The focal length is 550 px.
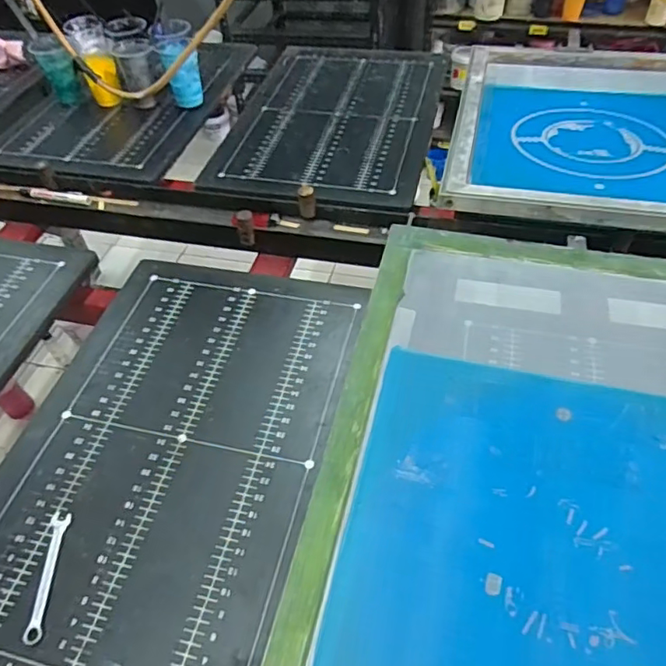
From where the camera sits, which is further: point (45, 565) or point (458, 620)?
point (45, 565)

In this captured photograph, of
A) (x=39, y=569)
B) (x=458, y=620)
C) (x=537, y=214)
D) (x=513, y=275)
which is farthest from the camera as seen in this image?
(x=537, y=214)

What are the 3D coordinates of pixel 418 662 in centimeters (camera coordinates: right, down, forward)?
(7.4, 28.2, 47.2)

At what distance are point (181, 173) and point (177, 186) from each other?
0.041 meters

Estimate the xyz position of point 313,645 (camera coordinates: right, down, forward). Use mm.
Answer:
(-17, 273, 481)

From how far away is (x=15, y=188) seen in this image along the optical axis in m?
1.012

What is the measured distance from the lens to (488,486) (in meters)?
0.543

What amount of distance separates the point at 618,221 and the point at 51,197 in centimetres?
93.8

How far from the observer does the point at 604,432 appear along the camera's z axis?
56.3cm

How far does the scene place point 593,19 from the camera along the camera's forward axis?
215.9 cm

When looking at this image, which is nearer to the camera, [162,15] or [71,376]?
[71,376]

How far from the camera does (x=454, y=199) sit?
2.668 feet

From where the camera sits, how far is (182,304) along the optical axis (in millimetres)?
817

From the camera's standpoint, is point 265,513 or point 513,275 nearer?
point 265,513

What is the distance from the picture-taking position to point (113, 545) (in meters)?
0.584

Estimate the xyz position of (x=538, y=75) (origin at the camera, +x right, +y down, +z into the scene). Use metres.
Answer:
(0.476, -0.595, 1.275)

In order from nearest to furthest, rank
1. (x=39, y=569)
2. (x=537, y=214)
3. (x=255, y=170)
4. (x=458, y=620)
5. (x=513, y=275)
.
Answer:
(x=458, y=620), (x=39, y=569), (x=513, y=275), (x=537, y=214), (x=255, y=170)

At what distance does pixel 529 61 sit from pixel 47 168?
1.068 meters

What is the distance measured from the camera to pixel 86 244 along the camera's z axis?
7.105ft

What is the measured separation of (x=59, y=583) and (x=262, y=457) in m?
0.240

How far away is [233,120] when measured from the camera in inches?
46.34

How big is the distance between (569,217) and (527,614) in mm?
529

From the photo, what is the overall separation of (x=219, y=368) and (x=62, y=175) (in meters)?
0.555
